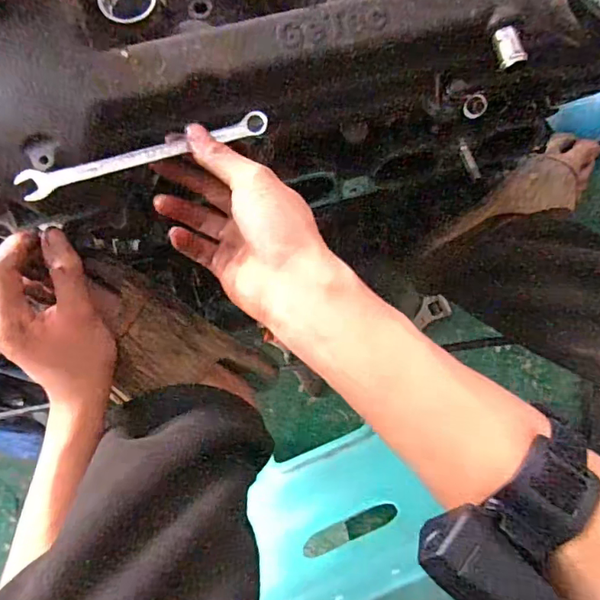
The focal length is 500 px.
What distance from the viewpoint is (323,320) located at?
27.6cm

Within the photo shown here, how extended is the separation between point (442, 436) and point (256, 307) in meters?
0.122

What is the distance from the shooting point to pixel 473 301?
553mm

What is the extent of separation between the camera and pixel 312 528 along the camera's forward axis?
0.615 metres

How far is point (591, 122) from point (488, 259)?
379 mm

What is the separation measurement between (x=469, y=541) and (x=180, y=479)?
0.161 meters

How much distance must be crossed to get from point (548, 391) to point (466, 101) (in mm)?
304

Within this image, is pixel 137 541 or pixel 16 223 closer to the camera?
pixel 137 541

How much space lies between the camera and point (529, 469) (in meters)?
0.236

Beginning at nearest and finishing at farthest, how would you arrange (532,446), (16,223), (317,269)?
(532,446) < (317,269) < (16,223)

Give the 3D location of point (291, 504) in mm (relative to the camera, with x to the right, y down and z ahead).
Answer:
(-12, 281, 688)

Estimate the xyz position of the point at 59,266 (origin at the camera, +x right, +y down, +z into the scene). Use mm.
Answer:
(-157, -22, 329)

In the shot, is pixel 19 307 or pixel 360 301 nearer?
pixel 360 301

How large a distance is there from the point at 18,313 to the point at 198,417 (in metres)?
0.136

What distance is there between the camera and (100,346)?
35.4cm

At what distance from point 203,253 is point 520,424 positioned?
21.9 cm

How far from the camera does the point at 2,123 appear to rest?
1.006ft

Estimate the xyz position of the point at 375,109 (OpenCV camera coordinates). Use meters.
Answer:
(0.056, -0.142, 0.372)

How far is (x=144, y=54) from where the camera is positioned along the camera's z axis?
1.007 feet

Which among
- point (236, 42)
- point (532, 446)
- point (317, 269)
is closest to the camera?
point (532, 446)

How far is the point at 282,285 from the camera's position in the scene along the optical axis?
0.280 meters

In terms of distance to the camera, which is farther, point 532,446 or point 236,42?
point 236,42

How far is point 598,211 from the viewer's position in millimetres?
963
